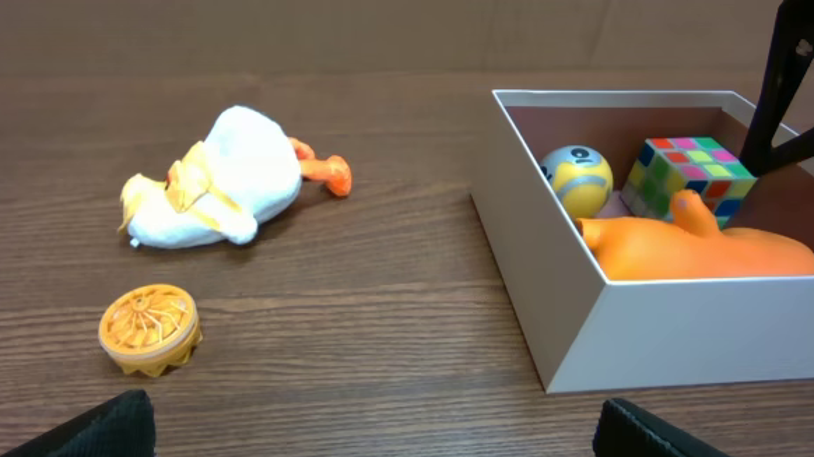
Operator: If the robot kept only the right half of the image, would the round toy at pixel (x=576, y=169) still be visible?
Robot: yes
Operator: From the wrist camera's view, on which side of the gripper, right or left, could another object sit while sharing the colourful puzzle cube at pixel (x=681, y=162)'s side?
Robot: right
Operator: Reading the photo left to right like a line of English text, do you come to the round toy after or before the photo's centre?
Robot: after
